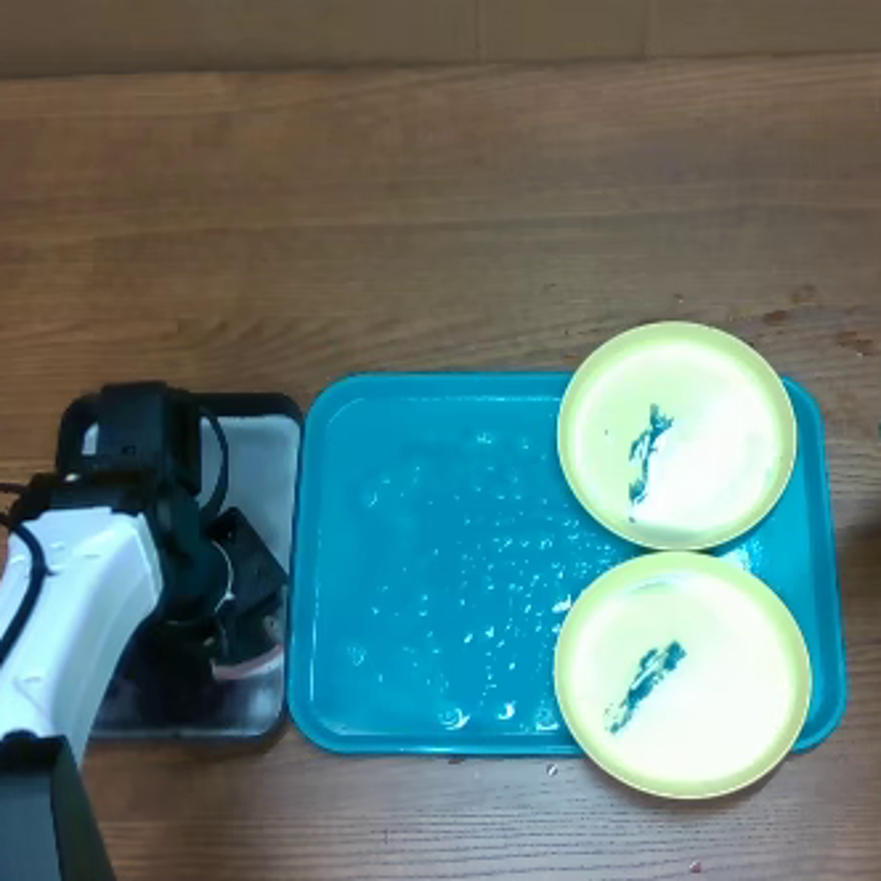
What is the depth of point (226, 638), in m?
0.80
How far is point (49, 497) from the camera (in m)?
0.61
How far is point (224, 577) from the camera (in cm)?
76.1
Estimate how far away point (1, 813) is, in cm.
42.9
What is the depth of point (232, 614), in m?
0.79
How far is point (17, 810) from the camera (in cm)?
42.9
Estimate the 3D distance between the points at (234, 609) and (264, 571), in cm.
3.0
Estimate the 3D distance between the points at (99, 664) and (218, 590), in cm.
21.3
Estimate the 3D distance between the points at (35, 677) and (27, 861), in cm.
8.2
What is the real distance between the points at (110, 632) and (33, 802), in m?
0.14
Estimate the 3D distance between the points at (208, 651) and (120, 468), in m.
0.20
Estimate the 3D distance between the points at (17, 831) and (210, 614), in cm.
34.0
